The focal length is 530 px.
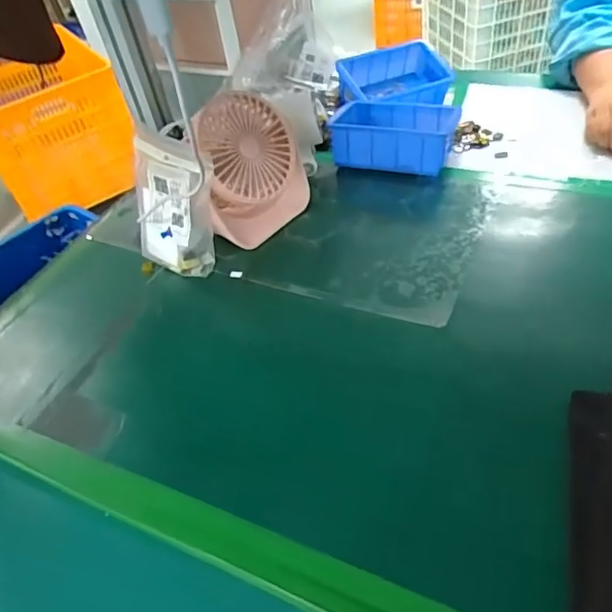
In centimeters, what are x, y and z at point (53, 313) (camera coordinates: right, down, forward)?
(-27.1, 0.8, 56.4)

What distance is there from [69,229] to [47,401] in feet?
2.160

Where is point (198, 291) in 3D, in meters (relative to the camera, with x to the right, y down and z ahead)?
(-0.115, -0.016, 0.565)

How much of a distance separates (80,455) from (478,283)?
382 millimetres

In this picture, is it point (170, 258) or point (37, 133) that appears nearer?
point (170, 258)

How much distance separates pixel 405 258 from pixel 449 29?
70.41 inches

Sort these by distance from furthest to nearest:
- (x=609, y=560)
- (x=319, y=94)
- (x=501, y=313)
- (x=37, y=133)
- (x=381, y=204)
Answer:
1. (x=37, y=133)
2. (x=319, y=94)
3. (x=381, y=204)
4. (x=501, y=313)
5. (x=609, y=560)

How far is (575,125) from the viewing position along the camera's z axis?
26.11 inches

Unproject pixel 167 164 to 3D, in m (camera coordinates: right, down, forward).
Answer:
(-0.131, -0.134, 0.497)

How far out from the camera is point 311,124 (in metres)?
0.612

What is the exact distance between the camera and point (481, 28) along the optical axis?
1.791 metres

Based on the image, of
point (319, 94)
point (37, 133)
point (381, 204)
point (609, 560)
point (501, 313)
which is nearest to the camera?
point (609, 560)

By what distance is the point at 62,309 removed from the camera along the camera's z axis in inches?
22.47

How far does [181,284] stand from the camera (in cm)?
56.4

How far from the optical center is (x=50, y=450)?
42.3 cm

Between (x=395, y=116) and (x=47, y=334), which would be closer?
(x=47, y=334)

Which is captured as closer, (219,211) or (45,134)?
(219,211)

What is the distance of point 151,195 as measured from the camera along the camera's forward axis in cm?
52.6

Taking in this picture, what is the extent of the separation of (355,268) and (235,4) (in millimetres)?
399

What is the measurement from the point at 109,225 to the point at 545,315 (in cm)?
51.3

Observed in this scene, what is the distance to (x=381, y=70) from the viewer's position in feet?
2.510

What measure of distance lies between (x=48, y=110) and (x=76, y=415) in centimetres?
150.7

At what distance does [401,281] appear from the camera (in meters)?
0.505
